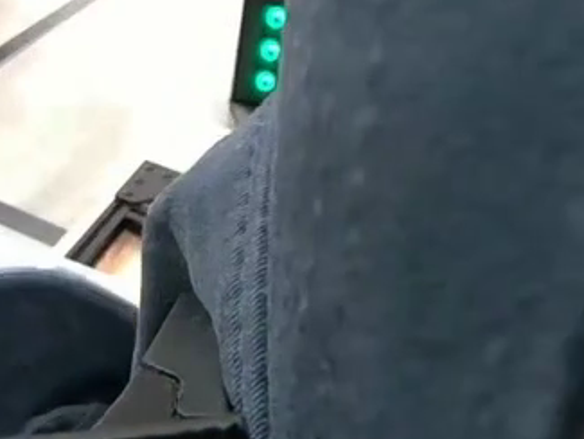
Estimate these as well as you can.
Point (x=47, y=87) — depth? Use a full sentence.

Relative to the camera, point (x=47, y=87) sits at a depth of 191.4 cm.

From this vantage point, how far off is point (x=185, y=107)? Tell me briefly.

The camera sees point (x=185, y=107) at a depth of 198.1 cm.

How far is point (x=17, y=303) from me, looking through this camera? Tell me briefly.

The camera sees point (x=17, y=303) at a depth of 24.5 cm.

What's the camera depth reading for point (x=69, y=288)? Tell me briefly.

The distance from the camera to point (x=69, y=288) is 25.4 cm.

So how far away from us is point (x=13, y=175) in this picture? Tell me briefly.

The distance between the lens and point (x=13, y=175) is 160.8 cm.

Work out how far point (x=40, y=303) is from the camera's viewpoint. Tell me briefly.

The camera depth at point (x=40, y=303) is 25.1 cm.

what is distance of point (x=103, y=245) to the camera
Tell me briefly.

The camera is separated from point (x=103, y=245) by 48.3 cm.

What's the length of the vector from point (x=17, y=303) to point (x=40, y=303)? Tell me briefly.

From point (x=17, y=303) to point (x=40, y=303) it is 1.0 cm.

